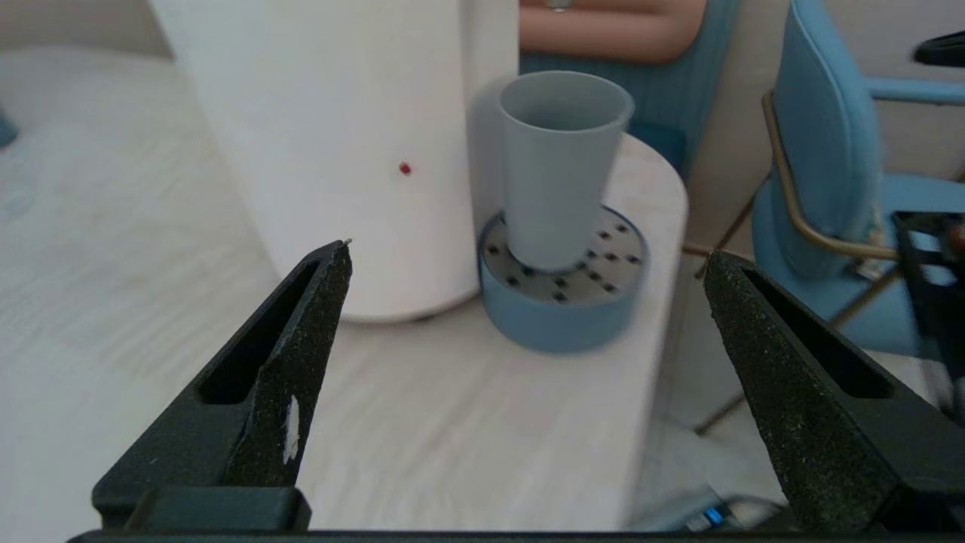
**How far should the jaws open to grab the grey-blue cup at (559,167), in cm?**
6.7 cm.

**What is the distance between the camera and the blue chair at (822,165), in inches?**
25.1 in.

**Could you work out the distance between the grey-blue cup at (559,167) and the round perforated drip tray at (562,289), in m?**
0.089 m.

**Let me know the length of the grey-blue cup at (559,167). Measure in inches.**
5.0 in.

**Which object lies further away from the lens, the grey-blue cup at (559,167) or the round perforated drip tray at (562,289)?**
The round perforated drip tray.

